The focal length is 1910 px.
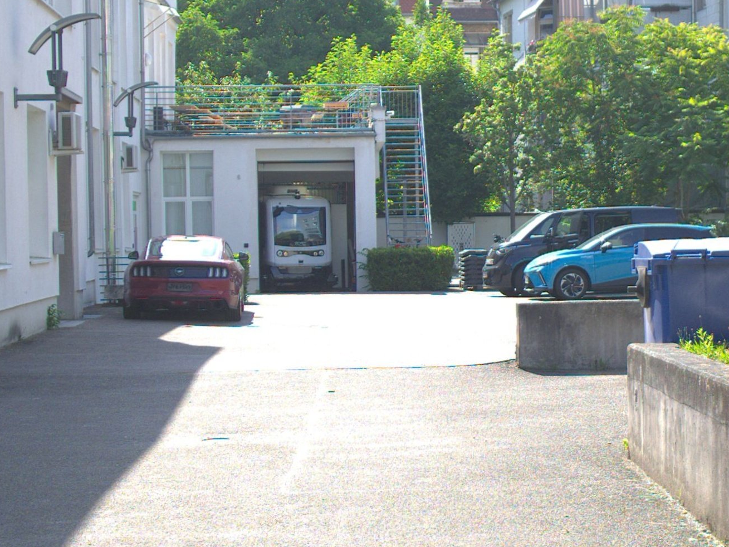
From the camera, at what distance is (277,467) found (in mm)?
12429

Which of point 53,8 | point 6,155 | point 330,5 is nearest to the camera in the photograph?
point 6,155

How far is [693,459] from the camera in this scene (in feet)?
32.5

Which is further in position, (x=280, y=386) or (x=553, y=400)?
(x=280, y=386)

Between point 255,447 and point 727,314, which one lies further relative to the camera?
point 255,447

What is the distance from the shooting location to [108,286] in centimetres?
3722

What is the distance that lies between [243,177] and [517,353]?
25.5m

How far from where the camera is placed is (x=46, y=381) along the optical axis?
18811mm

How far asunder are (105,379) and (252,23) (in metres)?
58.9

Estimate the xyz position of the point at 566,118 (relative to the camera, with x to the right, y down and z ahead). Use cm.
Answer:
(578, -441, 5447)

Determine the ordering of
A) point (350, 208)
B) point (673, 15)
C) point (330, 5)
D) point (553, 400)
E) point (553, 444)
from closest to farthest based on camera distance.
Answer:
point (553, 444) → point (553, 400) → point (350, 208) → point (673, 15) → point (330, 5)

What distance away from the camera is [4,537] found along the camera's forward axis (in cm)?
978

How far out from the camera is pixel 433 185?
5617 cm

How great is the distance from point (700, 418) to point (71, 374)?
10.8 meters

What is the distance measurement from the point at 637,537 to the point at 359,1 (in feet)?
230

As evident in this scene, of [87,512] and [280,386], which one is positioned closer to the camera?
[87,512]

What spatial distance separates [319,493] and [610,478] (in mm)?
1706

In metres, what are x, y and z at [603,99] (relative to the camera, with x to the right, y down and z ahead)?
(6.83, -4.91, 54.37)

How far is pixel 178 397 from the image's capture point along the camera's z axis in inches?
682

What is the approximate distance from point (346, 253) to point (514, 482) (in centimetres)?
3825

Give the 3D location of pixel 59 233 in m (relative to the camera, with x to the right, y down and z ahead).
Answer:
(-4.36, -0.57, 27.41)

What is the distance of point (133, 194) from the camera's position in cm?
4148

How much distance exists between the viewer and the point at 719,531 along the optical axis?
917 cm
